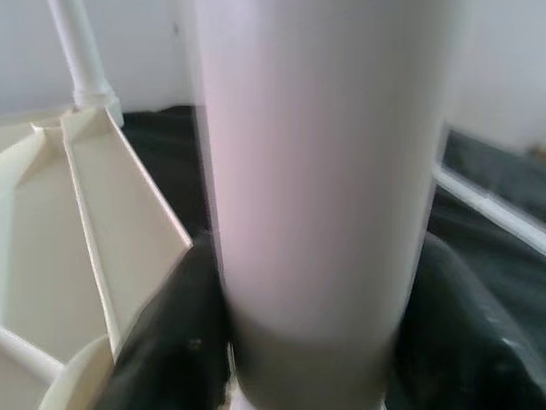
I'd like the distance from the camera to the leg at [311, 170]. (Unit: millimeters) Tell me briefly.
Maybe 52 mm.

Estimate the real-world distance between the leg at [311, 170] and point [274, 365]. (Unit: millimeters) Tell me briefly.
~37 mm

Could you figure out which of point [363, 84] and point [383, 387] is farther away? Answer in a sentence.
That's point [383, 387].

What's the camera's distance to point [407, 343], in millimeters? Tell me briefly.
64 mm or so.

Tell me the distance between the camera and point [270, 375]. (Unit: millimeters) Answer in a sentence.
Its depth is about 66 mm.

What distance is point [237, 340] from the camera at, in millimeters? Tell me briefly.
Approximately 68 mm.

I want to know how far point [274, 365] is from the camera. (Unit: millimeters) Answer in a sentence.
I'd say 65 mm.

